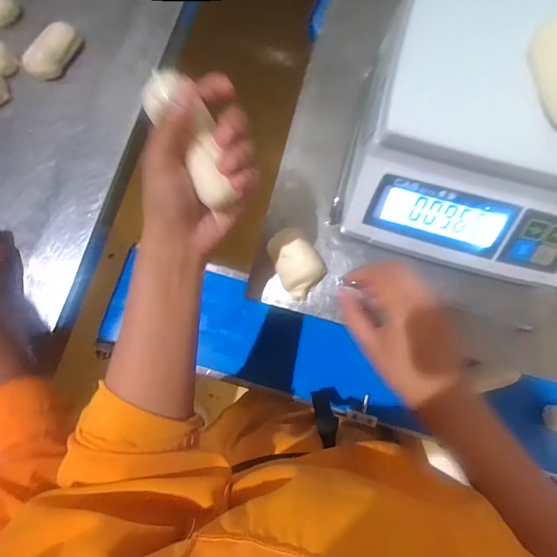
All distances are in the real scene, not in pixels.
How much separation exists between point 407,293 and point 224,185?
6.47 inches

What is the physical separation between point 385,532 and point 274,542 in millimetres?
59

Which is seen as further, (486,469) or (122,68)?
(122,68)

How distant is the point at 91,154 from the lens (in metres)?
0.547

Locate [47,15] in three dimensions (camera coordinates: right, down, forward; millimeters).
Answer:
(-326, -371, 521)

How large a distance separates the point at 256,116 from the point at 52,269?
0.592 meters

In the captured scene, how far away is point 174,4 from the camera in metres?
0.543

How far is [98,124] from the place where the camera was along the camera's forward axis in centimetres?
54.9

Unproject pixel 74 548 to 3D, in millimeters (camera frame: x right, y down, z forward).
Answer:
(-112, 149, 204)

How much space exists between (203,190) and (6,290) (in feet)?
1.261

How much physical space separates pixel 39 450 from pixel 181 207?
0.289 metres

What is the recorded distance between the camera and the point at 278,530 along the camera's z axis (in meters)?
0.192

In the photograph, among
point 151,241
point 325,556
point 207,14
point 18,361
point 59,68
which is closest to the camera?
point 325,556

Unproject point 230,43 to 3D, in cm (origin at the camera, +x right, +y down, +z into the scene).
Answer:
(-10.5, -50.7, 79.9)

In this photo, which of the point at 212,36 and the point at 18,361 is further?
the point at 212,36

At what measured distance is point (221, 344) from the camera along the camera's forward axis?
586mm

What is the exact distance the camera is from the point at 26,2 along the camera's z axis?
1.718 feet

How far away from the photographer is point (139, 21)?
0.532m

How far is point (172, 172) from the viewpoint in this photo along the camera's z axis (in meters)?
0.241

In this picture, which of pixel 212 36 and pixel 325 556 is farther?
pixel 212 36

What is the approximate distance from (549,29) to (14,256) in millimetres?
636

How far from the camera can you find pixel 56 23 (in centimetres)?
51.4

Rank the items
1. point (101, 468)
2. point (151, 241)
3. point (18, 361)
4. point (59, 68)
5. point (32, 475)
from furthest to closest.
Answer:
1. point (59, 68)
2. point (18, 361)
3. point (32, 475)
4. point (101, 468)
5. point (151, 241)
